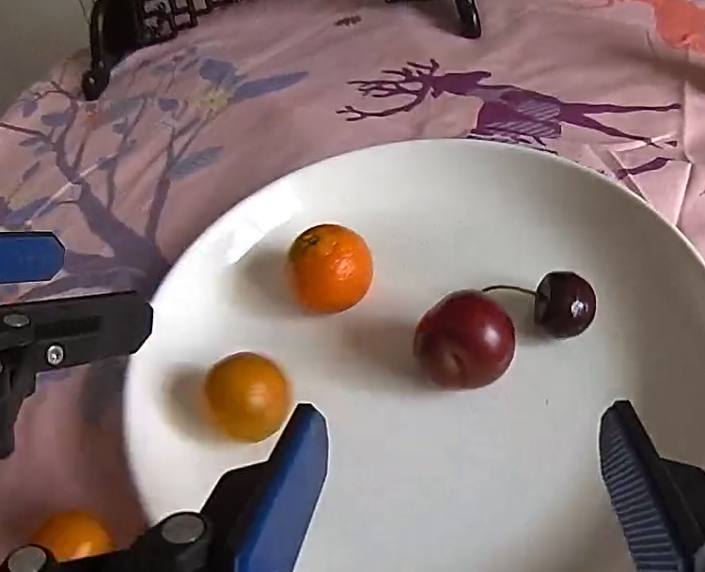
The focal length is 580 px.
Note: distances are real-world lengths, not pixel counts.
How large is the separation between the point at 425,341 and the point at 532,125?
20.0 cm

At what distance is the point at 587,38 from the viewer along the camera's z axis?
44.2cm

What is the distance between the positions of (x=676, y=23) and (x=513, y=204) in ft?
1.158

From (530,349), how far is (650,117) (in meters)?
0.218

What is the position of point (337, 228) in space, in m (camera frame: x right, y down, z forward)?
(-0.007, -0.025, 0.258)

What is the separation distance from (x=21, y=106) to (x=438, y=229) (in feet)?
1.587

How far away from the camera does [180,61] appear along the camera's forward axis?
51.1 cm

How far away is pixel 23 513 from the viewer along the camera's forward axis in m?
0.229

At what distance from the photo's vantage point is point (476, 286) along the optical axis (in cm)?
26.6

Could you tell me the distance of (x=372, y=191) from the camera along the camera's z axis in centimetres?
30.3

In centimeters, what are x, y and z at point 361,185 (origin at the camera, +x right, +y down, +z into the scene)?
(0.4, -5.3, 30.3)

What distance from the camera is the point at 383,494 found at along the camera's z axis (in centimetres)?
21.0

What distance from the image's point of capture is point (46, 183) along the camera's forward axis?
1.374ft

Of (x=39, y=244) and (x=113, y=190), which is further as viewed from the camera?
(x=113, y=190)

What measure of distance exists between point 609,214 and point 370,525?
7.04 inches

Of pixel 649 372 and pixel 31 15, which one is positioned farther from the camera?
pixel 31 15

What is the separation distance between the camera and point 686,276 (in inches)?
8.66

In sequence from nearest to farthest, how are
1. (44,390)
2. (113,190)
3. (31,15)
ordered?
(44,390) < (113,190) < (31,15)

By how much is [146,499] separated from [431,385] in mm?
124

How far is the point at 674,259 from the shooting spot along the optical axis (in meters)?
0.227

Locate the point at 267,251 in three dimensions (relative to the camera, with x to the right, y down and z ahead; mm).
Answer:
(-44, -18, 295)

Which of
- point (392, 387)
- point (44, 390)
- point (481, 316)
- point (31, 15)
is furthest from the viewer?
point (31, 15)

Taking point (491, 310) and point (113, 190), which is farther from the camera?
point (113, 190)
